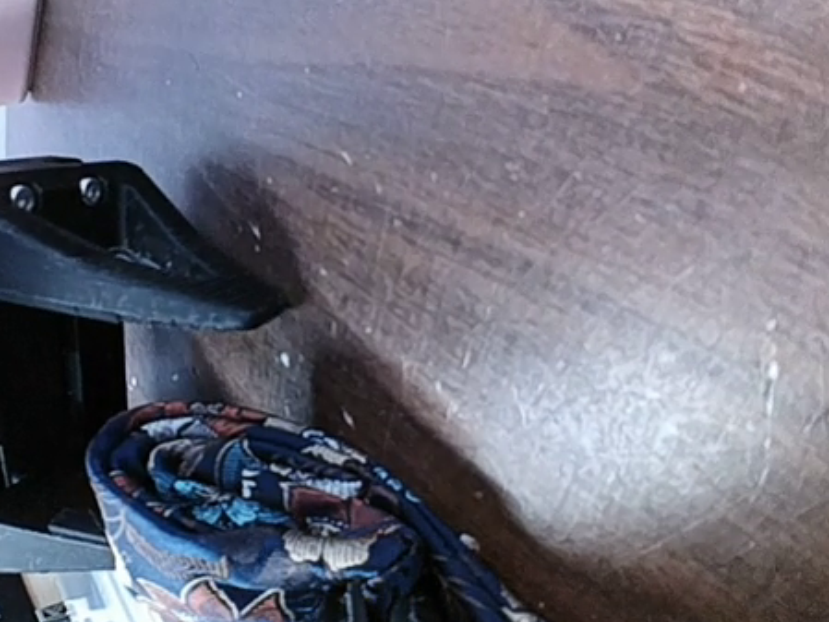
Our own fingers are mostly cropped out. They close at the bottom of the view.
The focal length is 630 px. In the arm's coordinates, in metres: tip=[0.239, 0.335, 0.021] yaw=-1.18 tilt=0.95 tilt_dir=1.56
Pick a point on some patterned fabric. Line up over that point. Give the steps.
Patterned fabric: pixel (240, 515)
Spot straight below the gripper: (381, 608)
Offset right in the image ~ -0.012 m
Offset up in the image ~ 0.018 m
Image right, in the arm's axes = (cos(yaw), sin(yaw)) = (cos(-1.18), sin(-1.18)) = (0.381, -0.925)
Image up, in the arm's axes = (-sin(yaw), cos(yaw)) = (0.925, 0.381)
Move = offset right * image right + offset up * image up = -0.012 * (0.381, -0.925) + 0.018 * (0.925, 0.381) = (0.012, 0.018) m
New position = tip + move = (0.239, 0.335) + (0.012, 0.018) = (0.251, 0.353) m
Distance to move = sqrt(0.012**2 + 0.018**2) = 0.022 m
Lined up to begin with (within 0.02 m)? 0.022 >= 0.02, so no
